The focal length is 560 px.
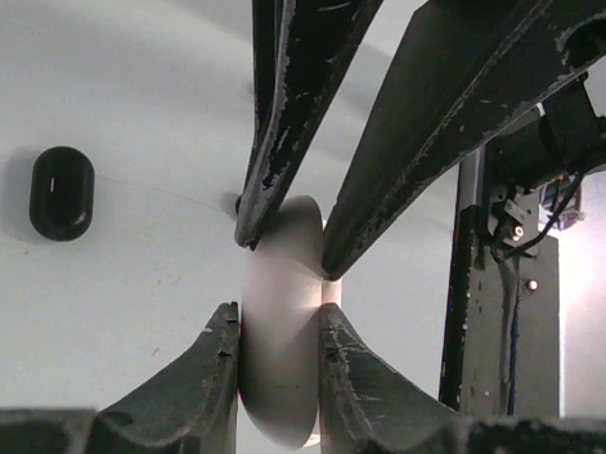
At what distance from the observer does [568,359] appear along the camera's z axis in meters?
0.55

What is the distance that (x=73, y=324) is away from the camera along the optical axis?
14.05 inches

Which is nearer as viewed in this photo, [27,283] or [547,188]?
[27,283]

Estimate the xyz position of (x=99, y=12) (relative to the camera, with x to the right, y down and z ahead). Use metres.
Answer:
(-0.163, -0.172, 0.445)

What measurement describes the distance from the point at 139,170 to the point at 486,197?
0.34m

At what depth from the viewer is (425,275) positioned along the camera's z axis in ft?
1.67

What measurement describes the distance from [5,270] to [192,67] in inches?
8.79

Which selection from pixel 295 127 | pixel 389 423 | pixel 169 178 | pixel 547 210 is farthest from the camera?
pixel 547 210

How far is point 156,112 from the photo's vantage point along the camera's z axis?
43.8cm

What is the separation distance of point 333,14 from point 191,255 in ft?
1.08

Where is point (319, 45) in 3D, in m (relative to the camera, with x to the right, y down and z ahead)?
(0.003, -0.033, 0.103)

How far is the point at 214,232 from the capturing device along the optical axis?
0.43 metres

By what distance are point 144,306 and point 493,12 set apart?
330 millimetres

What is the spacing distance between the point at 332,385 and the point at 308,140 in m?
0.05

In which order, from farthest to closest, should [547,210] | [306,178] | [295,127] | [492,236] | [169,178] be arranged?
1. [547,210]
2. [492,236]
3. [306,178]
4. [169,178]
5. [295,127]

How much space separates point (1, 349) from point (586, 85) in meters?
0.49

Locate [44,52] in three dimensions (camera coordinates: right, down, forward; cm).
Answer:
(-19.4, -13.1, 41.2)

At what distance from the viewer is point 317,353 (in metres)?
0.13

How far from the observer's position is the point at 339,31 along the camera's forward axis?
0.330 feet

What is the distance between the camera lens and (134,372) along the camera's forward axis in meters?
0.36

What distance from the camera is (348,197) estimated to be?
0.14m

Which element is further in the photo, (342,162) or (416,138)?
(342,162)
